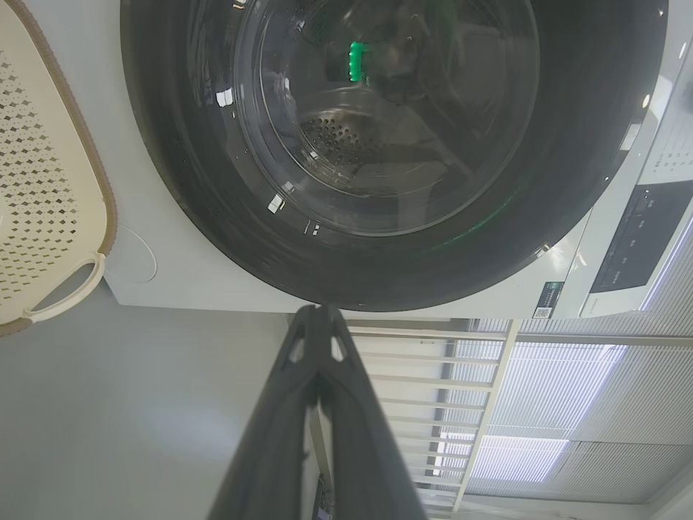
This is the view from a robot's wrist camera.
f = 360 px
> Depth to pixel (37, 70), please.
30.8 centimeters
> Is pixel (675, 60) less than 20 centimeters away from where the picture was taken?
No
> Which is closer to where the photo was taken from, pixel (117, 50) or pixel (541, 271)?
Pixel (117, 50)
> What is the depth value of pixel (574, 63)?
28.2 centimeters
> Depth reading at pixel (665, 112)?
31.3 centimeters
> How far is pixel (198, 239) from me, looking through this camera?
45.0 centimeters
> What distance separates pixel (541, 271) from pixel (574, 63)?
23.0 centimeters
